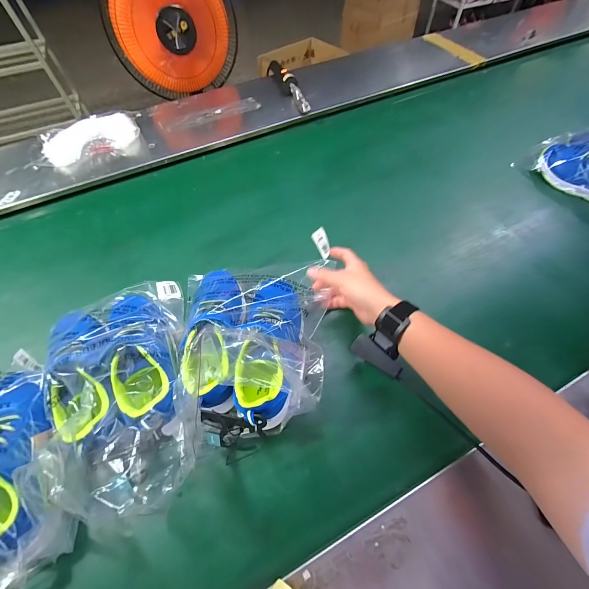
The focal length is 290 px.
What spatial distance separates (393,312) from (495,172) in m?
0.510

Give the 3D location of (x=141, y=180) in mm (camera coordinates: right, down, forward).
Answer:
(-349, -261, 670)

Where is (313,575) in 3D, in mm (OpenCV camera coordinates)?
(19, 293, 306)

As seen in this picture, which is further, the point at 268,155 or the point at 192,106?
the point at 192,106

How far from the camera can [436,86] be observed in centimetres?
83.0

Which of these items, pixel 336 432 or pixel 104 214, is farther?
pixel 104 214

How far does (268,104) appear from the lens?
0.784m

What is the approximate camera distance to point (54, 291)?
20.59 inches

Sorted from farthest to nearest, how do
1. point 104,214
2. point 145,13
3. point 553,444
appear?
1. point 145,13
2. point 104,214
3. point 553,444

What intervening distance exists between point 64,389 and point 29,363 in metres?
0.116

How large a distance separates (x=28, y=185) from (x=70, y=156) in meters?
0.109

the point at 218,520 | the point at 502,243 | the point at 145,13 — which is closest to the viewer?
the point at 218,520

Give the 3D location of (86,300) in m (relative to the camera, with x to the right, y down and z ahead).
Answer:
(-0.375, 0.010, 0.529)

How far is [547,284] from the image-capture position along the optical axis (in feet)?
1.616

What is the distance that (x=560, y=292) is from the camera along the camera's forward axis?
470mm

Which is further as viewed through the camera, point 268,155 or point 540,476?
point 268,155

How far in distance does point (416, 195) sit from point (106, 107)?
2515mm

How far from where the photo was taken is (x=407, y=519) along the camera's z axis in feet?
1.065

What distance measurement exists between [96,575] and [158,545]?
6.9 centimetres

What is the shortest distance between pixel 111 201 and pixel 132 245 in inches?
5.24

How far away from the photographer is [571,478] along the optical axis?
0.225m

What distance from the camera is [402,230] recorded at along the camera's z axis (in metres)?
0.584

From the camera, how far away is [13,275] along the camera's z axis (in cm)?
53.6
